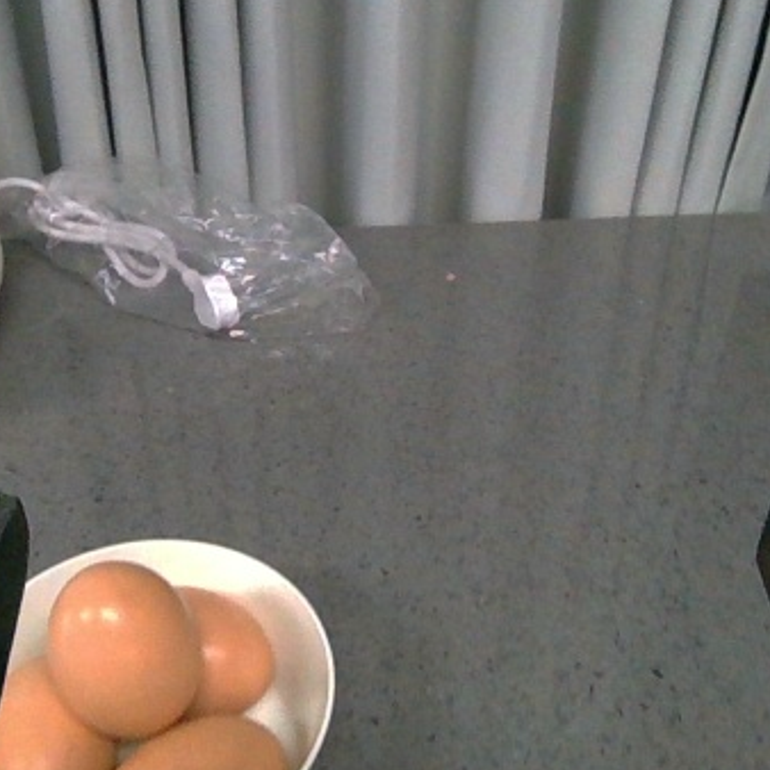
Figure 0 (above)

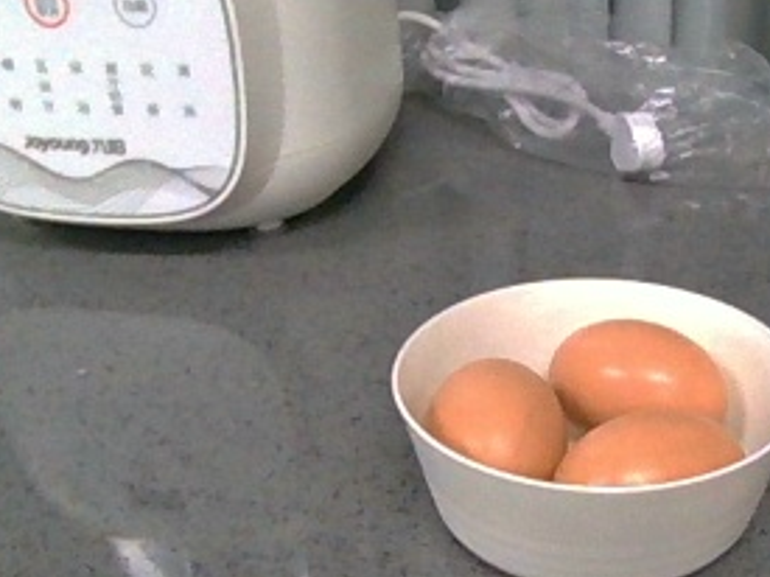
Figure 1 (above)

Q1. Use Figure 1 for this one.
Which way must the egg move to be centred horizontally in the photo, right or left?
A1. Left.

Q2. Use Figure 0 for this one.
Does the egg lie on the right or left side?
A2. Left.

